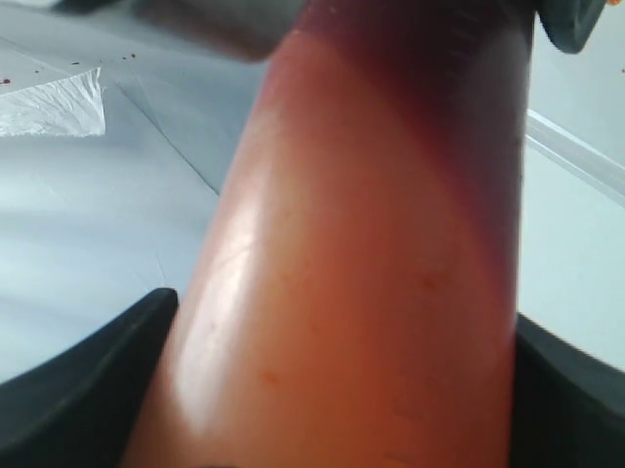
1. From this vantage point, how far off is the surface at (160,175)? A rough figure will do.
1016 millimetres
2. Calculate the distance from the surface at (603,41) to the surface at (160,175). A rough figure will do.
883 millimetres
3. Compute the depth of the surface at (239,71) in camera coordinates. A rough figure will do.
1162 millimetres
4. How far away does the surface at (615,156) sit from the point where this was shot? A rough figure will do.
288 millimetres
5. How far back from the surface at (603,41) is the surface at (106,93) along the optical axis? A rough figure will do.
743 millimetres
